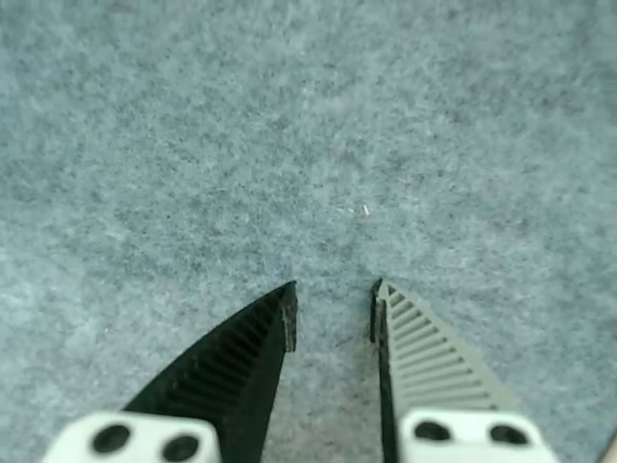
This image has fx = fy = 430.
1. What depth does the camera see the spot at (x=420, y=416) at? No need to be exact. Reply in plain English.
The distance between the lens and the spot at (x=420, y=416) is 7 cm.
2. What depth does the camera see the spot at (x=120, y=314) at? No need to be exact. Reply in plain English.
The distance between the lens and the spot at (x=120, y=314) is 12 cm.
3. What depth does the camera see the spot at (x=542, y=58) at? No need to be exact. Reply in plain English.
The distance between the lens and the spot at (x=542, y=58) is 10 cm.
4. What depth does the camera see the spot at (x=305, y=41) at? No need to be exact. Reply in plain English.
The distance between the lens and the spot at (x=305, y=41) is 10 cm.
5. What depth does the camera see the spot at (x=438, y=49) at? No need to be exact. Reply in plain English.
The distance between the lens and the spot at (x=438, y=49) is 10 cm.
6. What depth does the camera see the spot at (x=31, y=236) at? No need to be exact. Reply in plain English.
The distance between the lens and the spot at (x=31, y=236) is 12 cm.
